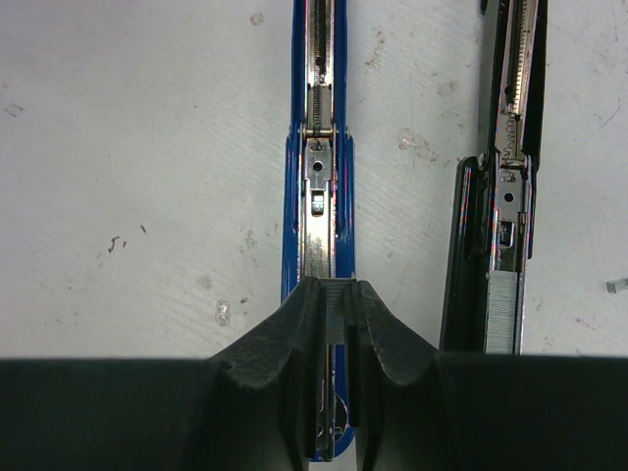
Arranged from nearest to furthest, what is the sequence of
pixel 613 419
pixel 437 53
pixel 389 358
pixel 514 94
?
pixel 613 419 < pixel 389 358 < pixel 514 94 < pixel 437 53

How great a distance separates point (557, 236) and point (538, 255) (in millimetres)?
13

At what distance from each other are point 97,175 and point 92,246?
0.035 meters

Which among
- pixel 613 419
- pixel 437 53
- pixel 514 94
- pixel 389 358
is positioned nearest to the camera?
pixel 613 419

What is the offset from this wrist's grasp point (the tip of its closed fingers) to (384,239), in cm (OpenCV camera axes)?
(2.7, -1.6, 5.5)

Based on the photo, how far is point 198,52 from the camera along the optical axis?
0.214m

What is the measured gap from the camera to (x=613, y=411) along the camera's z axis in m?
0.029

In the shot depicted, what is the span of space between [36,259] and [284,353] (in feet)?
0.602

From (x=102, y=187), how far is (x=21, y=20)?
0.095 meters

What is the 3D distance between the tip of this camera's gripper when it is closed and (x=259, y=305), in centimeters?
6.8

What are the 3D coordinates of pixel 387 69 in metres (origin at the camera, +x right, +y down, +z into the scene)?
(0.036, -0.082, 0.208)

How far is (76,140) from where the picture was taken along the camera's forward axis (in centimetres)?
21.5

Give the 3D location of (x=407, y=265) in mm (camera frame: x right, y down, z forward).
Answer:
(45, 14, 203)

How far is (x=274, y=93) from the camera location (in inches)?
8.30

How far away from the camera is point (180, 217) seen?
0.210 m

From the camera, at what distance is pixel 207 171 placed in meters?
0.211

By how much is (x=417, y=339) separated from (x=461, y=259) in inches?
4.40

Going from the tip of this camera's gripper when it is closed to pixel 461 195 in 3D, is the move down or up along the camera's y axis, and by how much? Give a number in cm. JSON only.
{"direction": "up", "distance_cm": 3.7}

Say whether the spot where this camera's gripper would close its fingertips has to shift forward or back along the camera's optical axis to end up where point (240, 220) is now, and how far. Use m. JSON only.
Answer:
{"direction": "forward", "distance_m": 0.059}

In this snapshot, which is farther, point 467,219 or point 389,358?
point 467,219

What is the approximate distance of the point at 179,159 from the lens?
0.695 ft

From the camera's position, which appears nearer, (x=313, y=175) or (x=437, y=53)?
(x=313, y=175)

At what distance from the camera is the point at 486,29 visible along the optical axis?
198 mm

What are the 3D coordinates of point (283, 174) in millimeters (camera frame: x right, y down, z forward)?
(-15, -30, 209)

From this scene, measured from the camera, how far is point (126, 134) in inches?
8.43

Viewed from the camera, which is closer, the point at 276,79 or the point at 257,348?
the point at 257,348

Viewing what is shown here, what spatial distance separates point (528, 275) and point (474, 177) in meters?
0.056
